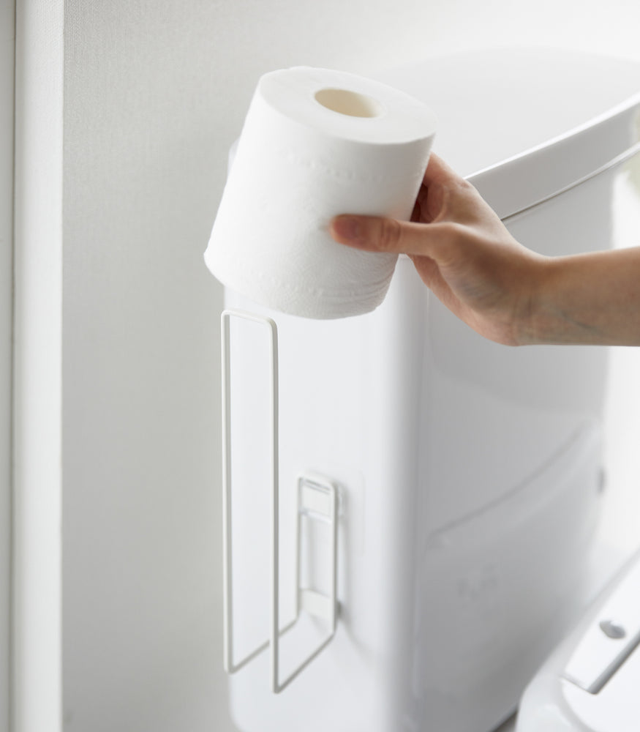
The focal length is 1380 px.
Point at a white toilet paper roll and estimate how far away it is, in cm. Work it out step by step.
Location: (312, 185)
Edge pixels: (268, 306), (363, 80)
Span in pixels = sqrt((363 - 268)**2 + (306 - 80)**2) = 245 px
Real span ~ 12.6 cm
Distance = focal length * real span / span in pixels = 1380 * 12.6 / 245 = 71.0 cm
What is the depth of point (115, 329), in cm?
96.5
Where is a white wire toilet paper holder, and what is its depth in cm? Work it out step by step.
Location: (309, 506)
Edge pixels: (250, 312), (288, 684)
Span in pixels = sqrt((288 - 250)**2 + (684 - 312)**2) = 374 px
Real span ~ 25.4 cm
Distance = focal length * real span / span in pixels = 1380 * 25.4 / 374 = 93.7 cm
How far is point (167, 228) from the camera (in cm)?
98.2
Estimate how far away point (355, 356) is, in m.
0.876
